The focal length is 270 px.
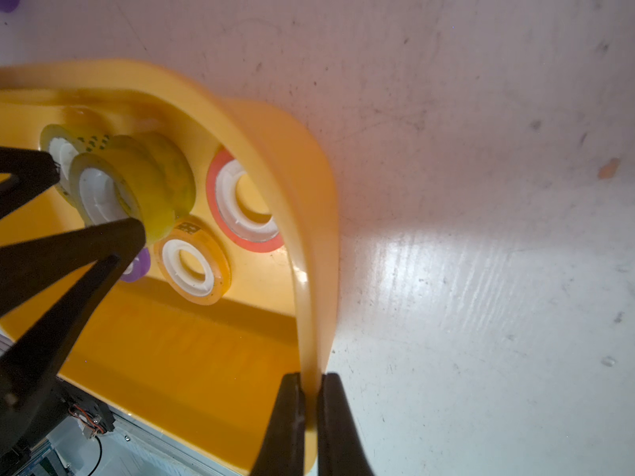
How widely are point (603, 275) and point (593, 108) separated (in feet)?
0.19

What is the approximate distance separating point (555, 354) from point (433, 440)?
0.304 feet

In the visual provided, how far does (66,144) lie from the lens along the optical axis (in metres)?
0.15

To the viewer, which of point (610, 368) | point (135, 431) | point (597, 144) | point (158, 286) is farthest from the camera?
point (135, 431)

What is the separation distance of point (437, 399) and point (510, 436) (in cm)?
4.0

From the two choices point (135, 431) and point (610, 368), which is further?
point (135, 431)

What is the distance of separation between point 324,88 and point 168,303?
0.18m

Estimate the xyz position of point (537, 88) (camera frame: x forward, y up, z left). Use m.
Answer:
(0.086, 0.045, -0.071)

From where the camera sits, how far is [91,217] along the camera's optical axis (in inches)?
5.86

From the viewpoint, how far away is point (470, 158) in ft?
0.33

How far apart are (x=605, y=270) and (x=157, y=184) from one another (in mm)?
203

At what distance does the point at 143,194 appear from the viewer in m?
0.14

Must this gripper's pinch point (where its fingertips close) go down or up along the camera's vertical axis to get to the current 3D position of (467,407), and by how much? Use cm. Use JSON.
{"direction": "down", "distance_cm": 3.8}

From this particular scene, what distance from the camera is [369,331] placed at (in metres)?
0.15

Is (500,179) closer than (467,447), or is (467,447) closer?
(500,179)

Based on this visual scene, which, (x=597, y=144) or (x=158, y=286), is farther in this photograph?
(x=158, y=286)

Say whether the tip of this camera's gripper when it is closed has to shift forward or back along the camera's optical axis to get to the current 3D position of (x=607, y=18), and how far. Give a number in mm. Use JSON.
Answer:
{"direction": "back", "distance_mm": 20}

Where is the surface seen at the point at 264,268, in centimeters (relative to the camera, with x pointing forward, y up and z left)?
(16.3, -1.7, 3.3)

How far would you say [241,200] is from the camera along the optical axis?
14.7 cm

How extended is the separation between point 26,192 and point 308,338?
0.16m

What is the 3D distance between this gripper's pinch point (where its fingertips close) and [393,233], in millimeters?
69

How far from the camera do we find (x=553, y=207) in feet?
0.32

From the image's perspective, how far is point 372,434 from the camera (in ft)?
0.62

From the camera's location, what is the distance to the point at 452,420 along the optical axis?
156 mm

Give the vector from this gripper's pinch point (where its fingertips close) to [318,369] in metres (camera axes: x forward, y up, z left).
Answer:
(-0.012, 0.013, 0.001)

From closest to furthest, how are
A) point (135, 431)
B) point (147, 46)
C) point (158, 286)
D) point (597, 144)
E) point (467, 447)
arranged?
point (597, 144), point (147, 46), point (467, 447), point (158, 286), point (135, 431)

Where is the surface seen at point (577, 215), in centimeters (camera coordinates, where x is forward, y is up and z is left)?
(9.5, 0.7, -9.4)
